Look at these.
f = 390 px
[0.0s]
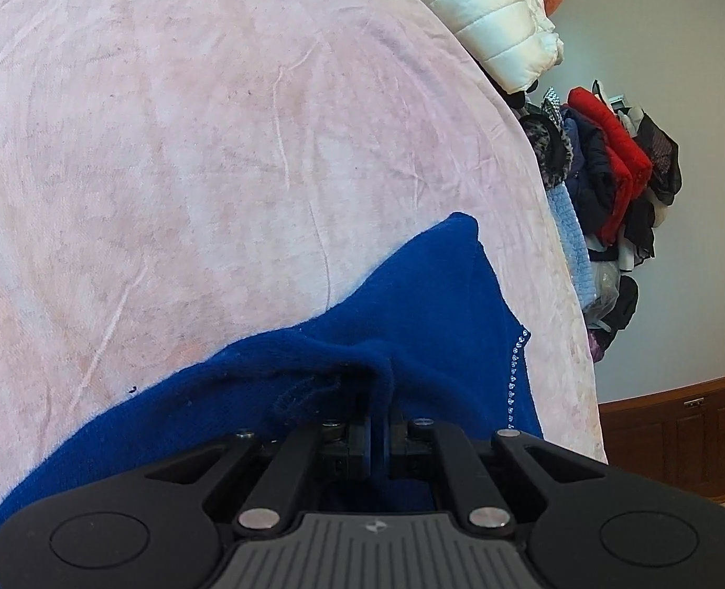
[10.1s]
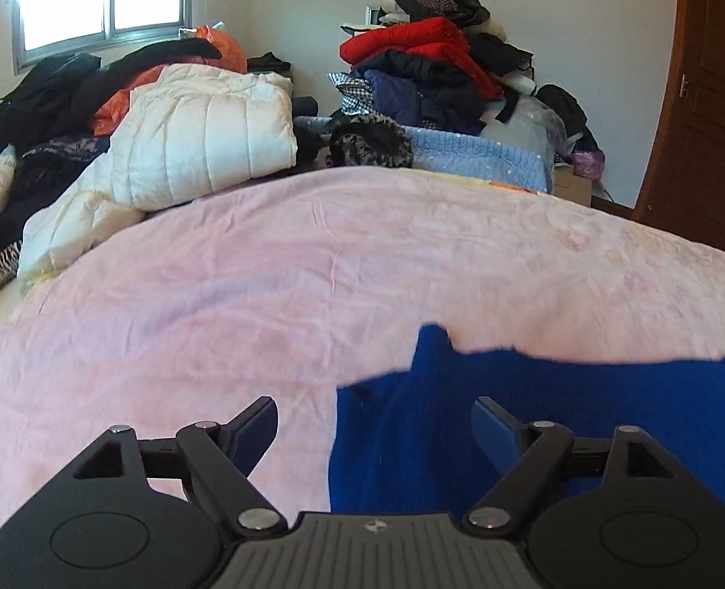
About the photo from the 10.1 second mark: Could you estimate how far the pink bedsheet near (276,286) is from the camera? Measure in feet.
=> 1
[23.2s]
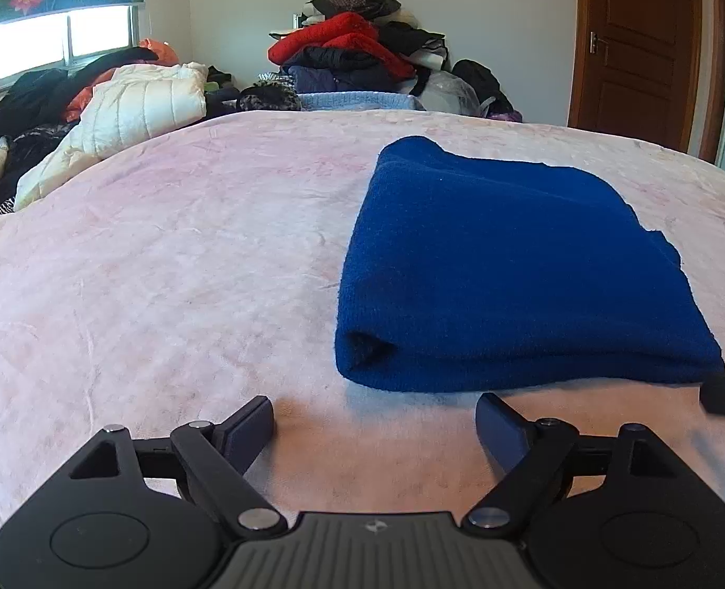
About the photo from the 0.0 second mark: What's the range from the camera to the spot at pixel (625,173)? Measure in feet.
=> 4
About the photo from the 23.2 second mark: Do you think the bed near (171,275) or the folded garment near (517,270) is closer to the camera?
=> folded garment
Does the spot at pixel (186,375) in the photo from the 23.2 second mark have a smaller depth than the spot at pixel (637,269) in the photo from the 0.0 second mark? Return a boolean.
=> true
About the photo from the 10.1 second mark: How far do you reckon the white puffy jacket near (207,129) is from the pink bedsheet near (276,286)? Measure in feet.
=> 1
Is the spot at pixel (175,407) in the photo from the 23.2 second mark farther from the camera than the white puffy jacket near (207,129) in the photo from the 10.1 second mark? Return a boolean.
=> false
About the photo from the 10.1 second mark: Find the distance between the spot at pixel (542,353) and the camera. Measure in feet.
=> 1
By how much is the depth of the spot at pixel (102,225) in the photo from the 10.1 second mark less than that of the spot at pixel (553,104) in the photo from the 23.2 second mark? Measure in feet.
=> 5
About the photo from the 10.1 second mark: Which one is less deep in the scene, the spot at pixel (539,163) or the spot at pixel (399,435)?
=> spot at pixel (399,435)
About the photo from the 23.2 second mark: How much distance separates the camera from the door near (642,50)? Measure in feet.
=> 5
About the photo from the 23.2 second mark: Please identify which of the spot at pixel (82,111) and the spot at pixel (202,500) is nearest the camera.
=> spot at pixel (202,500)
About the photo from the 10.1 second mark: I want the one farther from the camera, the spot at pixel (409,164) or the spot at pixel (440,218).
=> spot at pixel (409,164)
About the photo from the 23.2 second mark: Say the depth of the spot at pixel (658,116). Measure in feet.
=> 6
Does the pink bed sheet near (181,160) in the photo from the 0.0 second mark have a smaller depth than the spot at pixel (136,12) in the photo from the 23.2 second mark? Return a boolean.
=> true
